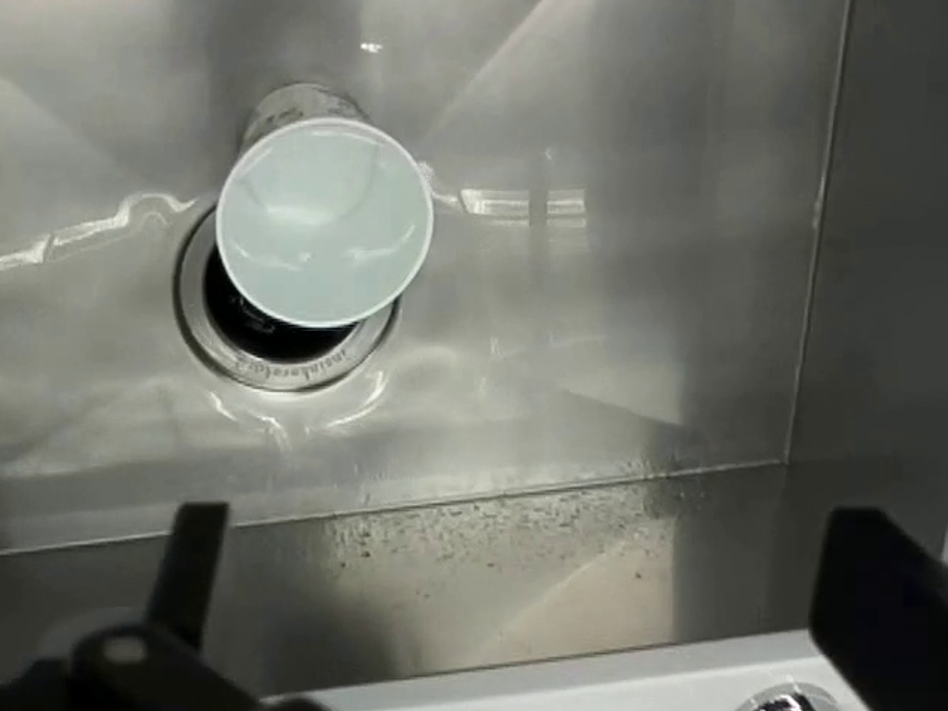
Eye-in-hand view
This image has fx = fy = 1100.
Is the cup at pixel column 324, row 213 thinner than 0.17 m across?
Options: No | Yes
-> Yes
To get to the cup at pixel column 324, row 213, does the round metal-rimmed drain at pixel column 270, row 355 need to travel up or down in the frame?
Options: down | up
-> up
